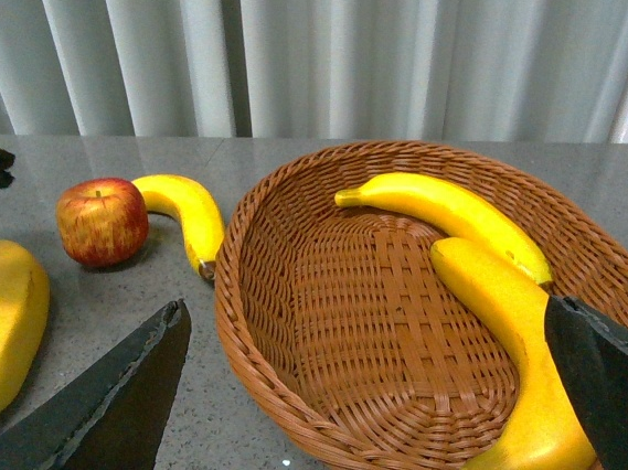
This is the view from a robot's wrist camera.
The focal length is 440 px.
Relative to the end effector, the banana located at (4, 329) falls on the left.
Relative to where the jaws point in the wrist view, the banana located at (4, 329) is 12.3 cm down.
Of the basket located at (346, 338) and the apple, the one with less distance to the fingertips is the basket.
For the fingertips to be even with the banana located at (4, 329), the arm must advance 11.5 cm.
